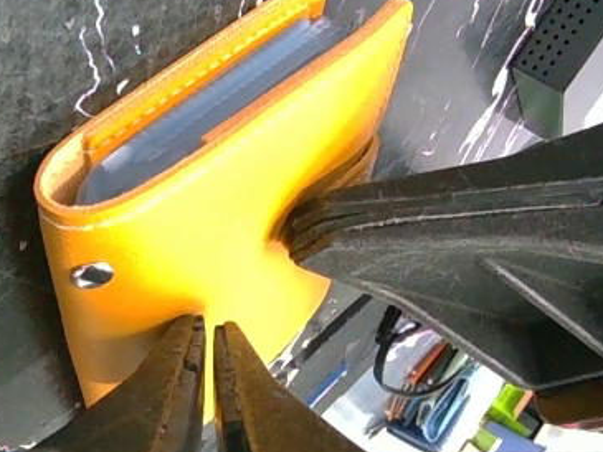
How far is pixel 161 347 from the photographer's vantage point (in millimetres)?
120

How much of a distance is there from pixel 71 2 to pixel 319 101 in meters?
0.050

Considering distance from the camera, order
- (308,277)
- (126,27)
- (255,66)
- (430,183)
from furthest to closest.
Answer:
(308,277) → (430,183) → (255,66) → (126,27)

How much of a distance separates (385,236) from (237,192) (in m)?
0.033

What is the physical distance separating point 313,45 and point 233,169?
0.030m

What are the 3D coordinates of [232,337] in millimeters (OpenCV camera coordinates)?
(-13, 20, 128)

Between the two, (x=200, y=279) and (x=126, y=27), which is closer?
(x=126, y=27)

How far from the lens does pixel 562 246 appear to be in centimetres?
13.9

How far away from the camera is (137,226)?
104mm

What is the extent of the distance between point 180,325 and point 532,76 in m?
0.239

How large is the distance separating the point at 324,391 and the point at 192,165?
0.351 metres

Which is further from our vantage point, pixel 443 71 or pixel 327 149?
pixel 443 71

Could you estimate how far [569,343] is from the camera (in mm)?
177

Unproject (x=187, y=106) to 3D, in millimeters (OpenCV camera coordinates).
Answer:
(-19, -19, 115)

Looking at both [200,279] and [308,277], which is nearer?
[200,279]

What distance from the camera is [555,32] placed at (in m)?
0.319

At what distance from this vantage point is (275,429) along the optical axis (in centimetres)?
8.6

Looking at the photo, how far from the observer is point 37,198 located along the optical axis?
9.7cm

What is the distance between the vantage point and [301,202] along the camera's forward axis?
0.490 ft

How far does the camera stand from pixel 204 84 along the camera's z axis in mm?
118

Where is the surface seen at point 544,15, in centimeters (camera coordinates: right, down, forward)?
(10.2, -8.9, 32.0)

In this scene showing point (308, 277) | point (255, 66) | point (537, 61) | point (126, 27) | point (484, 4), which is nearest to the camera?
point (126, 27)
